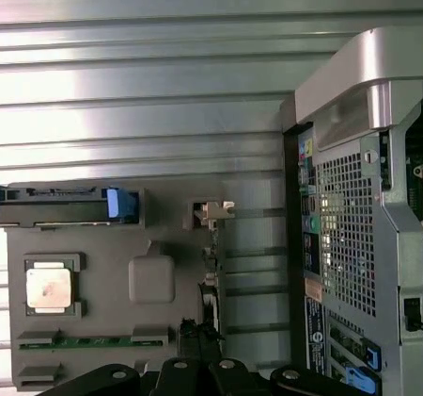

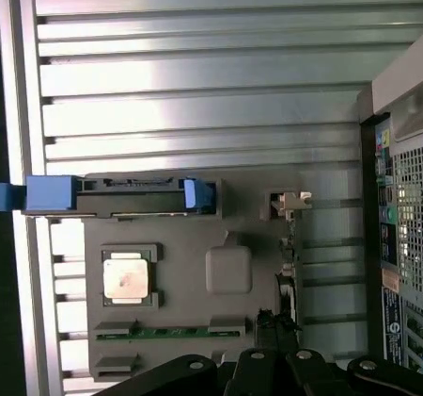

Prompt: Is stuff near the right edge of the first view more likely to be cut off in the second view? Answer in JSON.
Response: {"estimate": "yes"}

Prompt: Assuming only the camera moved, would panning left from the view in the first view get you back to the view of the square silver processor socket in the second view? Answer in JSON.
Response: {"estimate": "yes"}

